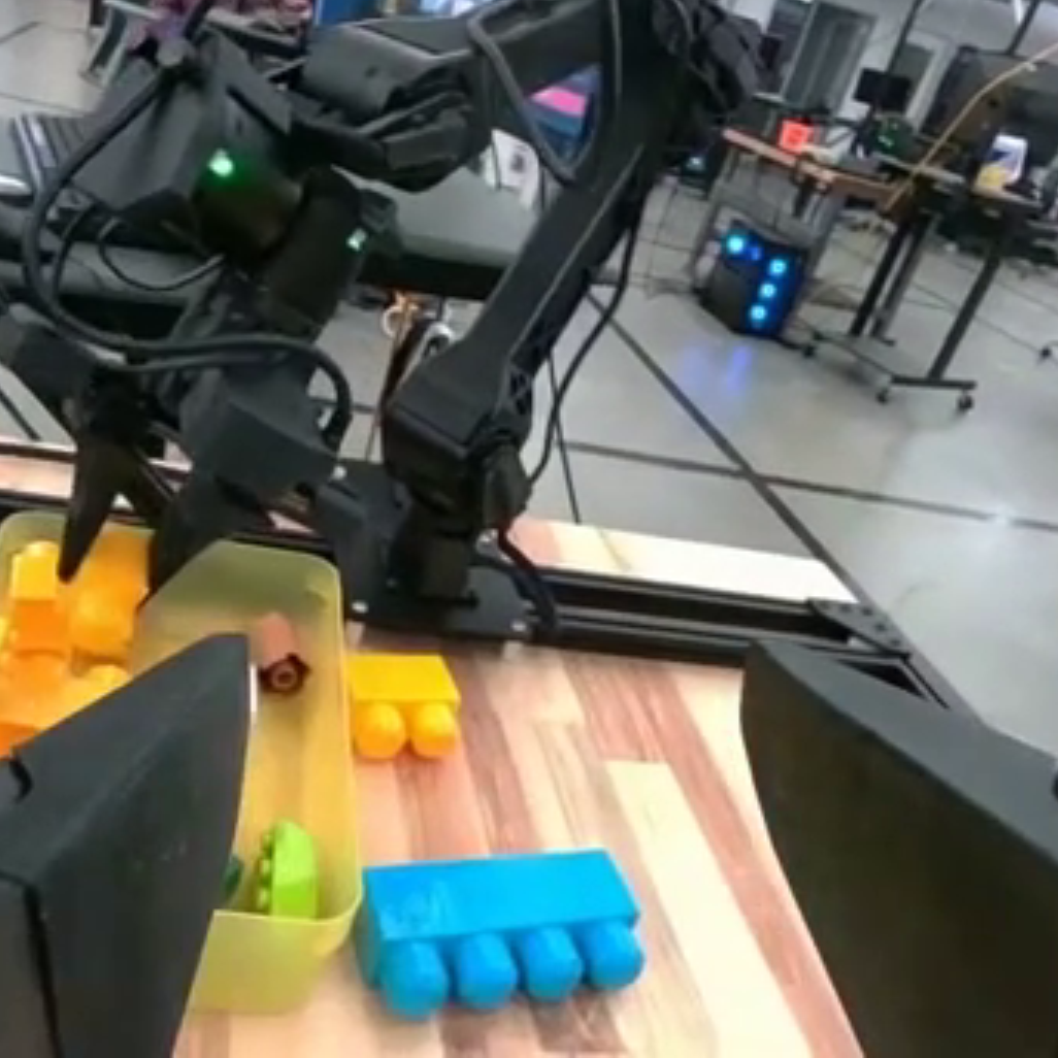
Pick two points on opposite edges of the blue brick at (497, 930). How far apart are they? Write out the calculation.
Actual span ≈ 12.9 cm
Opposite edges: (357, 946), (636, 915)
Span in the image = sqrt((636 - 357)^2 + (946 - 915)^2) = 281 px
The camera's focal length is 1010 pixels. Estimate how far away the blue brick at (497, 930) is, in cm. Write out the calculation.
Distance = focal length * actual span / span in the image = 1010 * 12.9 / 281 = 46.4 cm
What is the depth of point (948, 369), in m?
5.284
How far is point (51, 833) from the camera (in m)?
0.064
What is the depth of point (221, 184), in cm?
38.1
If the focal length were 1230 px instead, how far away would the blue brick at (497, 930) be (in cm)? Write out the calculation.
Distance = focal length * actual span / span in the image = 1230 * 12.9 / 281 = 56.5 cm
